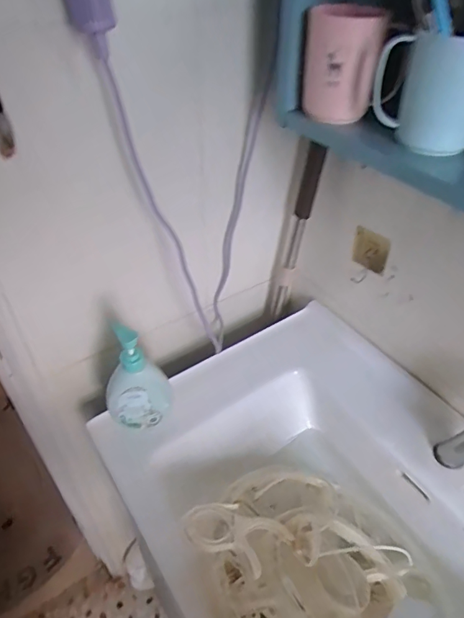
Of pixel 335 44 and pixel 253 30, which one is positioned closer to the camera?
pixel 335 44

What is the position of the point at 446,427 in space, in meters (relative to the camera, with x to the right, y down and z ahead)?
(0.317, 0.175, 0.640)

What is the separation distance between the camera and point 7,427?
1.548m

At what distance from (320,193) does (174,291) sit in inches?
11.19

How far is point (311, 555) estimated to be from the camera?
521mm

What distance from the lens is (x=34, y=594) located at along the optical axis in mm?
1204

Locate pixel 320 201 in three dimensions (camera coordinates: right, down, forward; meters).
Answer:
(0.141, -0.170, 0.690)

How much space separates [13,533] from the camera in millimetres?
1335

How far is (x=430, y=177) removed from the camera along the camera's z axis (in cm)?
45.8

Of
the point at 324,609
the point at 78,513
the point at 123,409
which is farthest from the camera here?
the point at 78,513

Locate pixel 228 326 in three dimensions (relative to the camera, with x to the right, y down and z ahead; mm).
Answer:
(-6, 35, 858)

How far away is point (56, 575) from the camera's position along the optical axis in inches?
48.45

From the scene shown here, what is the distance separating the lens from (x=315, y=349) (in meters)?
0.769

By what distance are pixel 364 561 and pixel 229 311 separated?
0.460 meters

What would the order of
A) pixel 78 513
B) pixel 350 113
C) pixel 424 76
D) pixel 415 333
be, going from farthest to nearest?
pixel 78 513 → pixel 415 333 → pixel 350 113 → pixel 424 76

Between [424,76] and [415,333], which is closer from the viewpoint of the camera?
[424,76]

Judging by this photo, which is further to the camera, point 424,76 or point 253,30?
point 253,30

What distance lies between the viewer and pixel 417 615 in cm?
39.3

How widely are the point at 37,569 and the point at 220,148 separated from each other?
1.280 m

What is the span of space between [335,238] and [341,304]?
120 millimetres

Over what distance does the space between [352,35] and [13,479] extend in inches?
61.61

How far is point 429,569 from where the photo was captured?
60.3cm

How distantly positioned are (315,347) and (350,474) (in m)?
0.216
